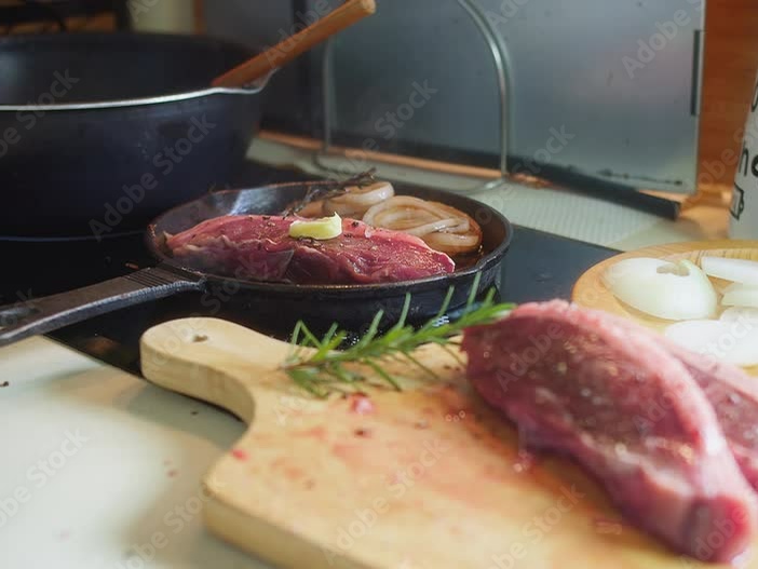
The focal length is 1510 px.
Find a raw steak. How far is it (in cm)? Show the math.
Position in the image: (620, 422)
Opposite edges: (499, 321), (754, 537)
Apparent span = sqrt((754 - 499)^2 + (537 - 321)^2) = 334 px
Actual span ≈ 13.9 cm
Distance = focal length * actual span / apparent span = 1510 * 13.9 / 334 = 62.8 cm
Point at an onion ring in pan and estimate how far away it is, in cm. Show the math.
Position in the image: (428, 222)
Opposite edges: (369, 207), (481, 239)
Apparent span = sqrt((481 - 369)^2 + (239 - 207)^2) = 116 px
Actual span ≈ 7.1 cm
Distance = focal length * actual span / apparent span = 1510 * 7.1 / 116 = 92.4 cm
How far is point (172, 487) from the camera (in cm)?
67.7
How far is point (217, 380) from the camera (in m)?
0.71
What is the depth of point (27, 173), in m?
0.93
